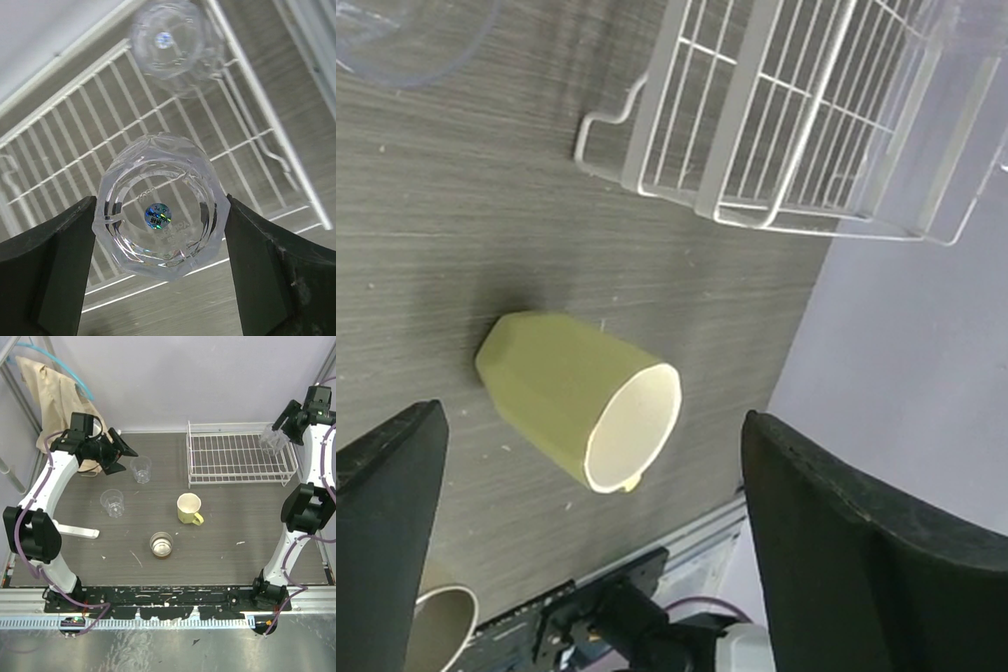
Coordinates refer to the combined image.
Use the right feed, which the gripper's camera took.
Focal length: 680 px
Q: Please say if the mug at [576, 419] is on the left or right of the tool.
A: Left.
Q: Along the direction of approach, how far does the mug at [576, 419] lie ahead of the tips?
A: 11.7 cm.
